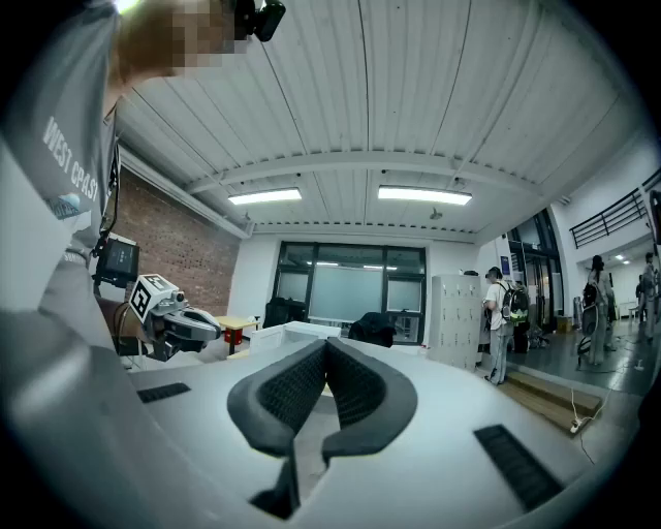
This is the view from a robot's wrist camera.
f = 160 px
Tell me which of the point at [353, 206] and the point at [218, 305] is more distant from the lens.
the point at [218, 305]
From the viewpoint of this shot, is the point at [210, 205] under 5.6m away? Write 1 for yes and 0 for no.
1
What's the depth to the point at [263, 320]?
3.3m
What is the distance between the point at [353, 206] and the point at [322, 182], measured point to point?
0.8m
How far away from the viewer does the point at [322, 182] sit?
2.2m
I'd like to know the distance between the point at [279, 205] and the point at [263, 320].
2.6m
Compute the norm of the vector from the point at [210, 205] to the point at [451, 340].
5.7m
